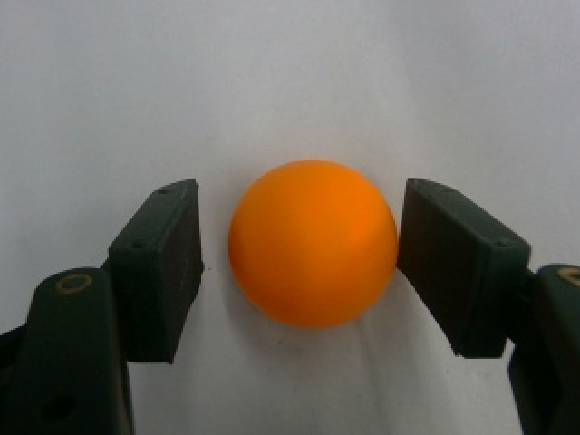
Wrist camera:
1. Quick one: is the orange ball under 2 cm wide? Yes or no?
No.
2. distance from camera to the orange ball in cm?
Around 8.3 cm.
